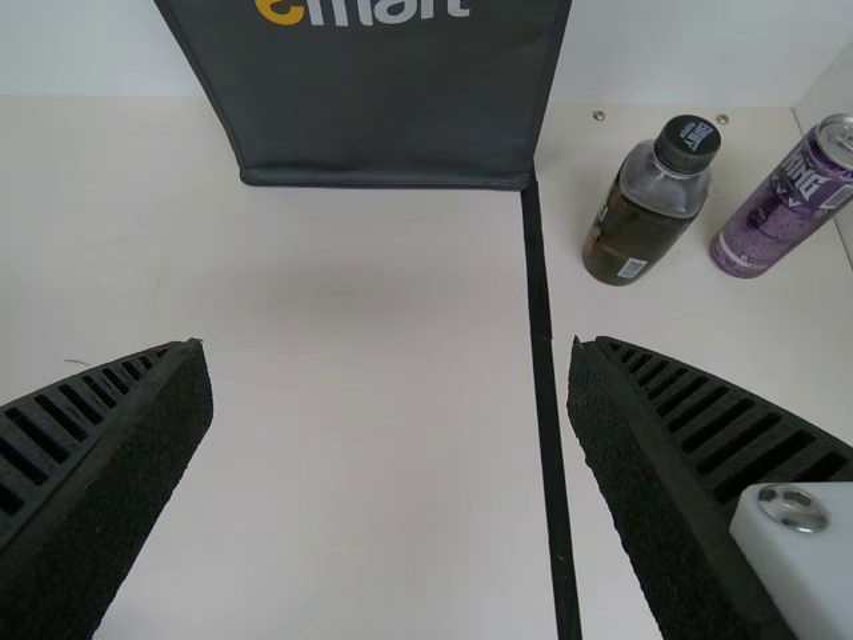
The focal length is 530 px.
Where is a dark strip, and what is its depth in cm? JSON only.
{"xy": [567, 606], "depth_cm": 38.2}
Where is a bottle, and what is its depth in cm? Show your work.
Location: (659, 192)
Opposite edges: (615, 181), (692, 220)
Size in the image = √((692 - 615)² + (220 - 181)²) = 86 px
True size ≈ 6.5 cm
Depth = focal length × true size / size in the image = 530 × 6.5 / 86 = 40.1 cm
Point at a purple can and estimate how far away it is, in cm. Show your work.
Location: (807, 190)
Opposite edges: (769, 176), (821, 224)
Size in the image = √((821 - 769)² + (224 - 176)²) = 71 px
True size ≈ 5.5 cm
Depth = focal length × true size / size in the image = 530 × 5.5 / 71 = 41.1 cm
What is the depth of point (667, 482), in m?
0.072
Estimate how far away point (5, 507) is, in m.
0.068
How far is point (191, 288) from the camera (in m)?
0.489
